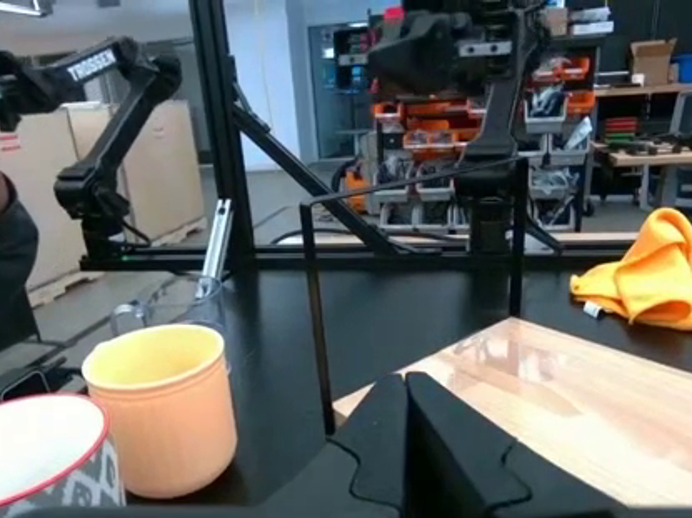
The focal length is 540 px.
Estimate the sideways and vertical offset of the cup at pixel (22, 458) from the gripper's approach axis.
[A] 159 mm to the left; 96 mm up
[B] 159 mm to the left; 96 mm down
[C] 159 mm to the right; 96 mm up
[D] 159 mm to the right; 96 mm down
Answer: B
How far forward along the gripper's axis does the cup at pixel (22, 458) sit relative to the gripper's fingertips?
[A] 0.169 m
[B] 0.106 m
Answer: B
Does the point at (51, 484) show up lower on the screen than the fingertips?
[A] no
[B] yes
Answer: B
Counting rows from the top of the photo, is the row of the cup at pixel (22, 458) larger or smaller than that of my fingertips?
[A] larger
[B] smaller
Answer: A
